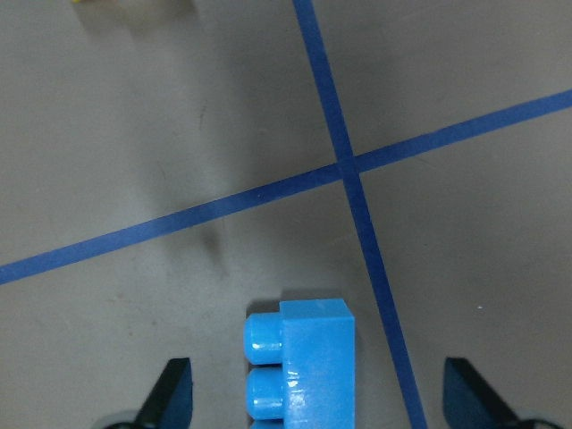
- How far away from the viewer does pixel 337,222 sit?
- 23.7 centimeters
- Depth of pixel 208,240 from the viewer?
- 23.4 centimeters
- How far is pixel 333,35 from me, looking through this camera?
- 22.5 centimeters
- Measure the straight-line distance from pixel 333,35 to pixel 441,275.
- 15.0 centimeters
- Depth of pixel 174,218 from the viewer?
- 23.1 centimeters
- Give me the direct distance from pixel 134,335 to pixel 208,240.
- 6.9 centimeters
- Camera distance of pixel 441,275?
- 24.6 centimeters
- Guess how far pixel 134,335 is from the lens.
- 23.7 centimeters
